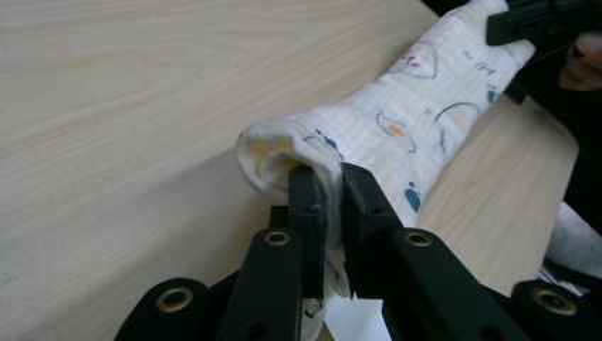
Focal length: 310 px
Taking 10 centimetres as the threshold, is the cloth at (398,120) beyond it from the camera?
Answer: Yes
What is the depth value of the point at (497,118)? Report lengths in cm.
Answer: 28.3 centimetres
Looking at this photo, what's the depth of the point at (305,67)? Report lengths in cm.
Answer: 22.3 centimetres
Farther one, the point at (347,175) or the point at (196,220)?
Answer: The point at (196,220)
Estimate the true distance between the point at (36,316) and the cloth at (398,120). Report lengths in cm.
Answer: 18.5 centimetres
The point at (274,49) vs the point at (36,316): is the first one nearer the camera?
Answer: No
